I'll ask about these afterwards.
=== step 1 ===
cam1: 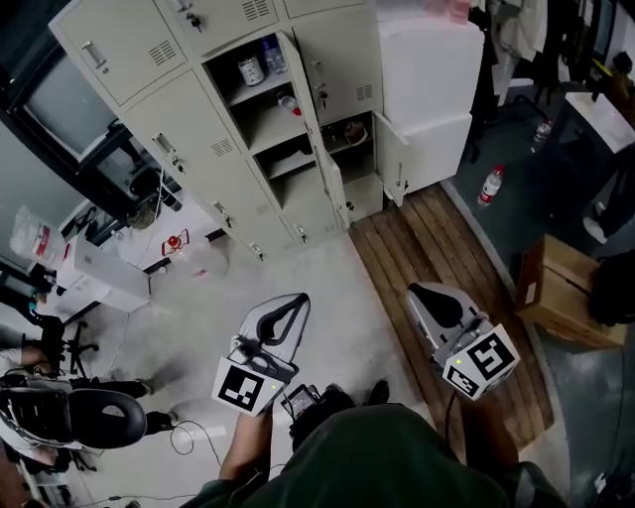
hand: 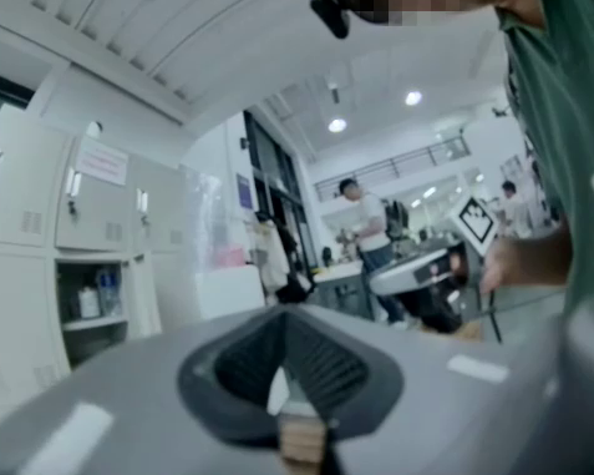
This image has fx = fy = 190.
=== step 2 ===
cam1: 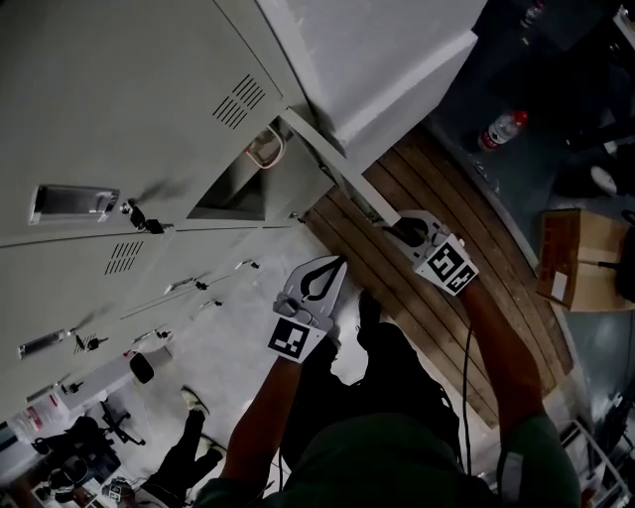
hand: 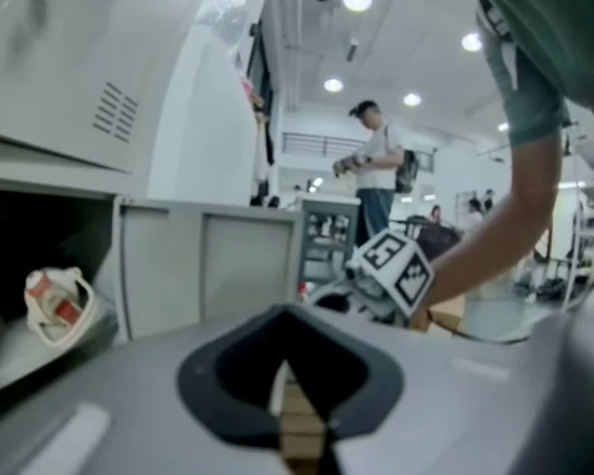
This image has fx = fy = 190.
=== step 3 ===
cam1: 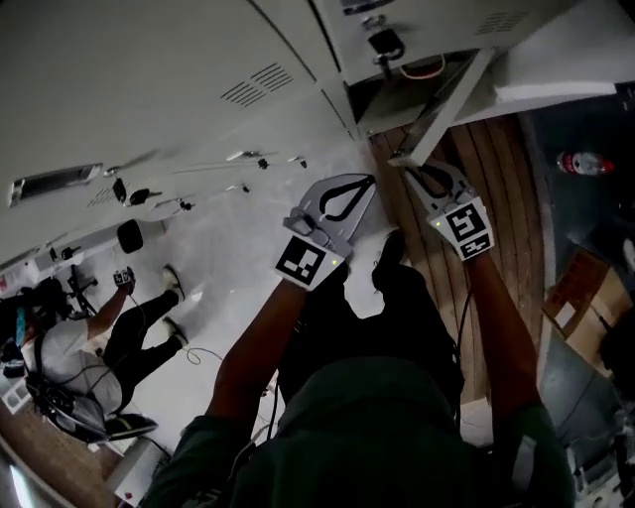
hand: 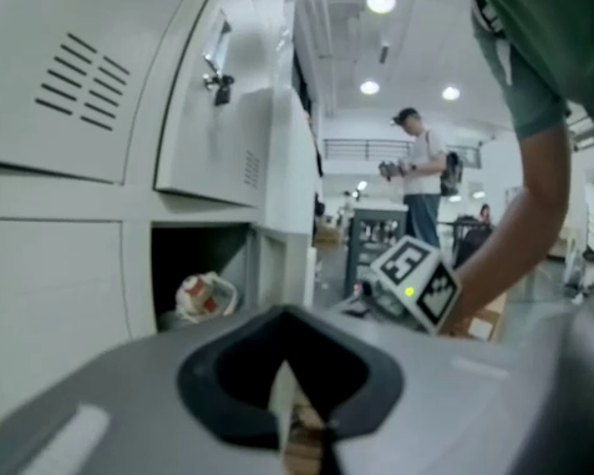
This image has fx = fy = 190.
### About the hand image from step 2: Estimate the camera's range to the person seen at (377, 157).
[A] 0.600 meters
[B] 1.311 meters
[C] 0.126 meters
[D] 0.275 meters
[B]

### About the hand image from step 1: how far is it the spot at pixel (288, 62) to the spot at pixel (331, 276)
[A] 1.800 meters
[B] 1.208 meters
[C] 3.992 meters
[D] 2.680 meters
[A]

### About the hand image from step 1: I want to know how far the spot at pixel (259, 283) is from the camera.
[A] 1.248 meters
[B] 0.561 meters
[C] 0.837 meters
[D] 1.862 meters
[A]

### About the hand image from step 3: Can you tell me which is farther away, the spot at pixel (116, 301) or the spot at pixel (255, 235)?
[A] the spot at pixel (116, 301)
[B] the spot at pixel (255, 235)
[B]

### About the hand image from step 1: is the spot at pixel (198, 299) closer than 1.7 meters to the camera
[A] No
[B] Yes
[B]

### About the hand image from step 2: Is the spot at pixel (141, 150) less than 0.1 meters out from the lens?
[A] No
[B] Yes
[A]

